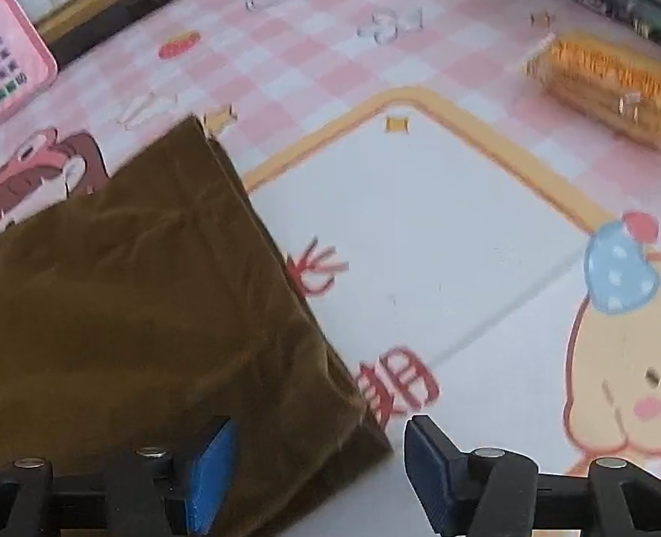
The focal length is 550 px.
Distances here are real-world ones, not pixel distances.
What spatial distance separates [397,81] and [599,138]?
113mm

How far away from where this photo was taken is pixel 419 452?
0.115 meters

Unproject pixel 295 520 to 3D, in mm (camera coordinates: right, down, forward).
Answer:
(-11, 80, 165)

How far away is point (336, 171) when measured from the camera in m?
0.258

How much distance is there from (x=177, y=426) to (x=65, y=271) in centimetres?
11.6

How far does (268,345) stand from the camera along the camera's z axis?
19.9cm

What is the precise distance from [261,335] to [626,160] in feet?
0.553

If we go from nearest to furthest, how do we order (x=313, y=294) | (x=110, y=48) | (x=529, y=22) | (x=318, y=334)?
(x=318, y=334) → (x=313, y=294) → (x=529, y=22) → (x=110, y=48)

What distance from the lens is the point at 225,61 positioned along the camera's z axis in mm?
361

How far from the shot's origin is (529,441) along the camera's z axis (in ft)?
0.524

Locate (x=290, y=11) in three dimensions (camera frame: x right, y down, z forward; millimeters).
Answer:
(-28, -190, 381)

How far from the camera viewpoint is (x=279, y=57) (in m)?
0.342

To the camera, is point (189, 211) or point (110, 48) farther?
point (110, 48)

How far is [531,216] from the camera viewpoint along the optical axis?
21.1 centimetres

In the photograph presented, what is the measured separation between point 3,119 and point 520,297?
47.3 cm

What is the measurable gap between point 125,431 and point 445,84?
0.223 m

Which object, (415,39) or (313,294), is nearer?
(313,294)

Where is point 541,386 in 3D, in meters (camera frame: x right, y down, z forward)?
(0.068, 0.038, 0.169)

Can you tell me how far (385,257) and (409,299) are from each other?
23 millimetres

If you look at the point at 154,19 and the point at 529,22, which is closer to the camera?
the point at 529,22

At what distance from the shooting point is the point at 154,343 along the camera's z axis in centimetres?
21.7

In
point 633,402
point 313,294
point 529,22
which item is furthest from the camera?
point 529,22

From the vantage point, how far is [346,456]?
6.70 inches
